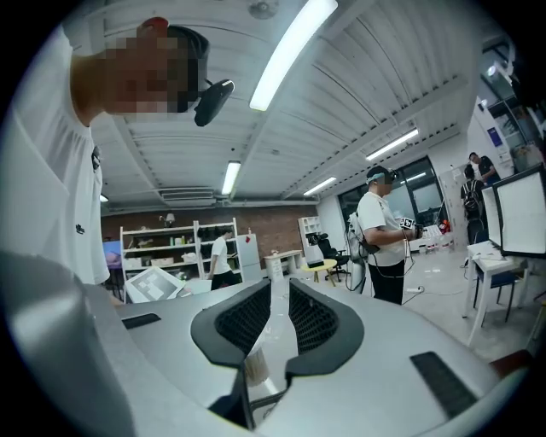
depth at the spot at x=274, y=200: 185.9 in
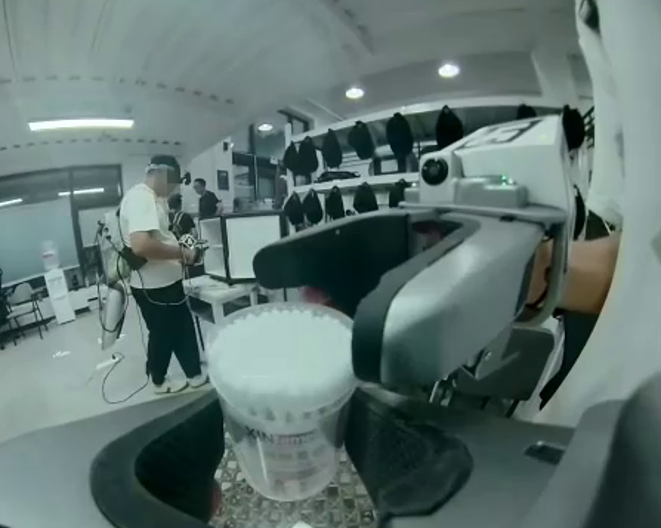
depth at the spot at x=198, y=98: 87.0 in
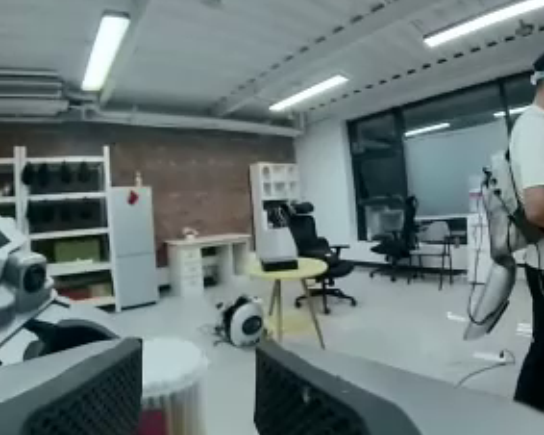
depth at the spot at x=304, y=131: 224.2 in
